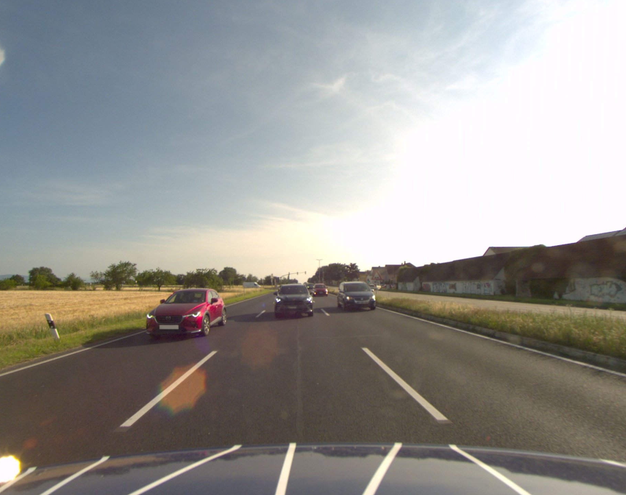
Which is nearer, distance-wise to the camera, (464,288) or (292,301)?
(292,301)

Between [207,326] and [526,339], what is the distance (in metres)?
8.76

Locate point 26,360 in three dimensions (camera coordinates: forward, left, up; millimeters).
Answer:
(6568, 6725, -2623)

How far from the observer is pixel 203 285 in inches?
2564

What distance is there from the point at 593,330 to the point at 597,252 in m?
35.3

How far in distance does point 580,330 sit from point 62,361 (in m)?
11.9

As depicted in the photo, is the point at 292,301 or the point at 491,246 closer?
the point at 292,301

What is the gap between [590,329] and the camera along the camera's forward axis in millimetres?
6949

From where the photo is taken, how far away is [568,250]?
3813cm

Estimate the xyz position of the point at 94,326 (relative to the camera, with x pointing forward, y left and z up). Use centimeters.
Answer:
(1356, 1028, -367)

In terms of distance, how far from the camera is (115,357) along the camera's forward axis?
7.21 m

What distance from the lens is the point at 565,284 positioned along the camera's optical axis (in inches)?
1381

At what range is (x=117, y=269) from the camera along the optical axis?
69.5 metres

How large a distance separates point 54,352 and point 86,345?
1083mm

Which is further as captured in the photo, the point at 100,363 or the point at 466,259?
the point at 466,259

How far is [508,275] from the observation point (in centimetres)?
4775

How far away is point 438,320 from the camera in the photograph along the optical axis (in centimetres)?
1209

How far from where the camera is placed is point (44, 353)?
7.22 metres

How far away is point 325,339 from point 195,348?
3.77 metres

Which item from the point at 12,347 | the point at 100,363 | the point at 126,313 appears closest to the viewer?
the point at 100,363

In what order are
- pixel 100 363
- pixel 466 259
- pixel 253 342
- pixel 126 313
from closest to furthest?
pixel 100 363, pixel 253 342, pixel 126 313, pixel 466 259

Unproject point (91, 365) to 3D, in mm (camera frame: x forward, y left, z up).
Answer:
(6398, 4995, -2635)

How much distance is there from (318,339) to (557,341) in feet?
18.5
